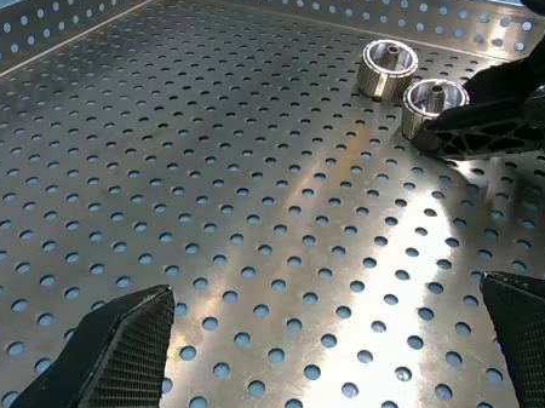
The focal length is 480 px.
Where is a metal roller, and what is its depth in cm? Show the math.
Pixel: (388, 65)
Endpoints: (381, 99), (394, 40)
Size in pixels = sqrt((394 - 381)**2 + (99 - 40)**2) = 60 px
Real size ~ 4.4 cm
Distance = focal length * real size / size in pixels = 480 * 4.4 / 60 = 35.2 cm
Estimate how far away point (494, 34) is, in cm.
38.5
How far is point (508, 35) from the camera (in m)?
0.383
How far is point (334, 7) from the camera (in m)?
0.433
